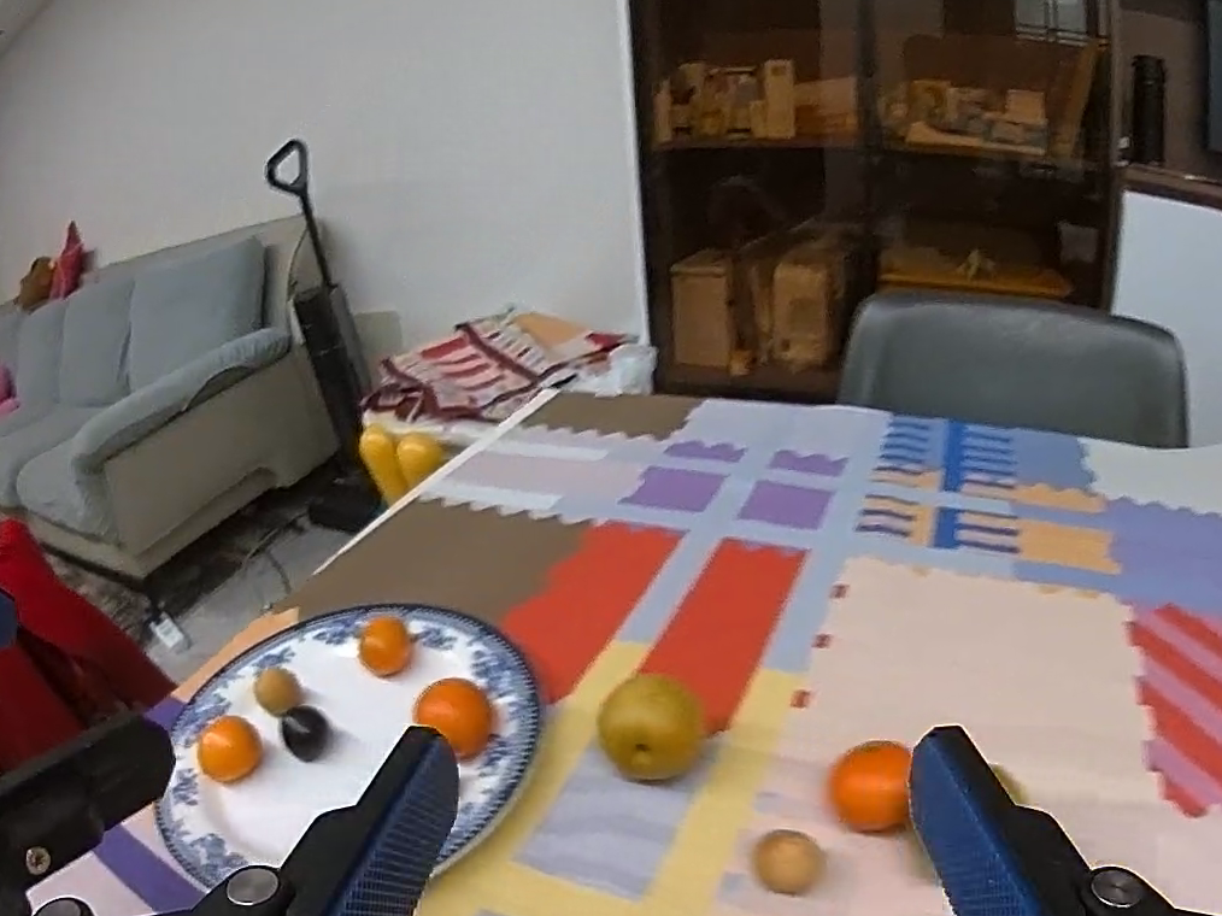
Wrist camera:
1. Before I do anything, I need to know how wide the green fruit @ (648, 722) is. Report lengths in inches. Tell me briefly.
To fit around the green fruit @ (648, 722), the fingers should spread 1.8 inches.
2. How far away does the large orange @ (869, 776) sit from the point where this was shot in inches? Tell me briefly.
The large orange @ (869, 776) has a depth from the camera of 11.3 inches.
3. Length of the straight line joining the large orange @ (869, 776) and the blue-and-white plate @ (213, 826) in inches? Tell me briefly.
From the large orange @ (869, 776) to the blue-and-white plate @ (213, 826) it is 12.2 inches.
